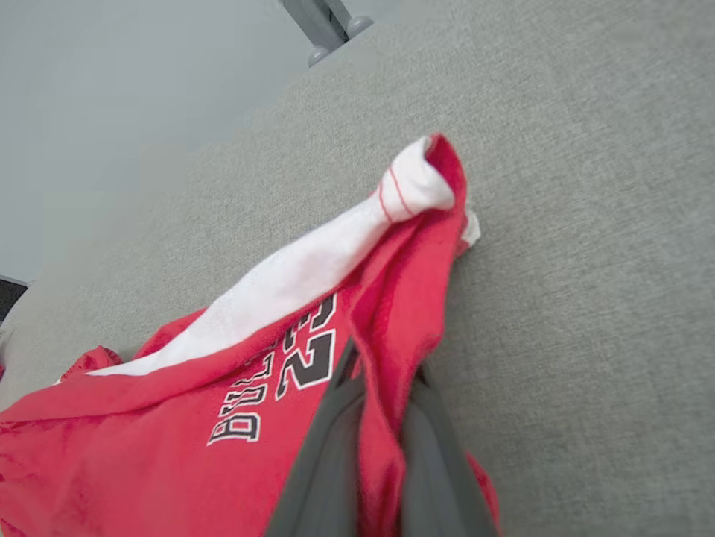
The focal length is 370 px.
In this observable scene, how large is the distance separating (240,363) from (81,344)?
0.268 m

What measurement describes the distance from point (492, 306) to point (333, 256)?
67 millimetres

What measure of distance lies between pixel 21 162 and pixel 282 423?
829 millimetres

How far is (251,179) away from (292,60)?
38.3 cm

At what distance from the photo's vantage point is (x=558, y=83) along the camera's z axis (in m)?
0.160

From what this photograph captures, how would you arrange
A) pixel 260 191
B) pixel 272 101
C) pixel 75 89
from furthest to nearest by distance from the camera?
pixel 75 89 → pixel 272 101 → pixel 260 191

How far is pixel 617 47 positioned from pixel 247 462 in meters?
0.211

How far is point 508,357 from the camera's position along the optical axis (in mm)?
124

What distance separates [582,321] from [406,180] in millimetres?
78

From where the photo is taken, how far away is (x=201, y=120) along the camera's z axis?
0.637 m

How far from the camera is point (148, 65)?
55.4 centimetres

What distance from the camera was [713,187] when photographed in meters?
0.111

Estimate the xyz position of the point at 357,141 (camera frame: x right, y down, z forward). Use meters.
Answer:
(0.000, -0.073, 0.220)

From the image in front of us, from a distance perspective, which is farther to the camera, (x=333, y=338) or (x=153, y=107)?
(x=153, y=107)

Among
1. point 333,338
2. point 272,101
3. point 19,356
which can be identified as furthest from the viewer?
point 19,356

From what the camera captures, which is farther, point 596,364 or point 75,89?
point 75,89

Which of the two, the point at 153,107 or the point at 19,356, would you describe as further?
the point at 153,107

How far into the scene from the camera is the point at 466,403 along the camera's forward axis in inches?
4.95

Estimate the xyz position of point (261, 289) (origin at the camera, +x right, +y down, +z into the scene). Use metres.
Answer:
(-0.032, 0.007, 0.122)

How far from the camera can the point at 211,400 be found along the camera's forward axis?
138 millimetres

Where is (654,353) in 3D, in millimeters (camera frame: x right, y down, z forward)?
(89, 25, 103)

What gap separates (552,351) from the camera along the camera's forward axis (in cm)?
11.8

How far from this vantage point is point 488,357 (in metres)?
0.128
